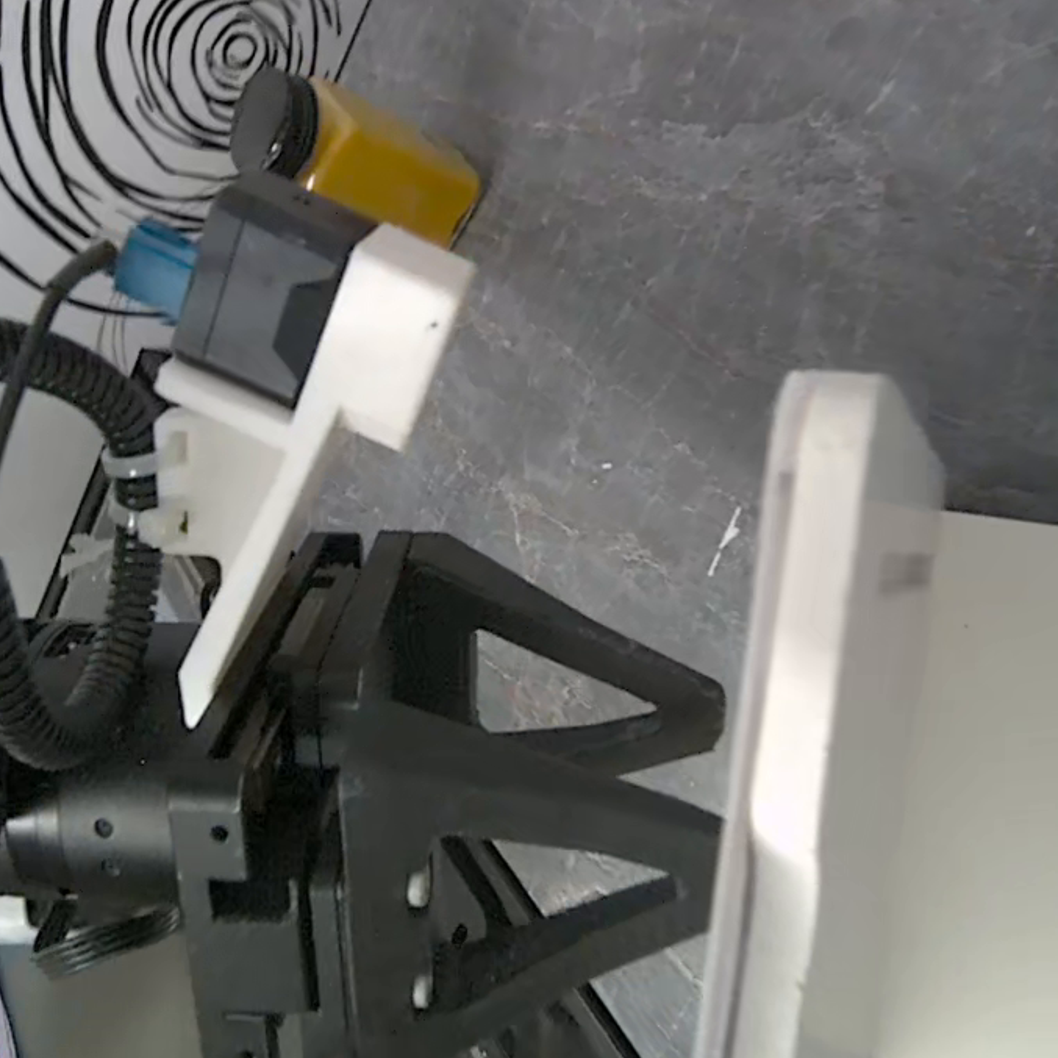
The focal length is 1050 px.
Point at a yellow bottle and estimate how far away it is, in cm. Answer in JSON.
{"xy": [307, 132], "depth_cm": 40.9}
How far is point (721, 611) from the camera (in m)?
0.372
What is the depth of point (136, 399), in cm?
19.5
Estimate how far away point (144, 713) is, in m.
0.207
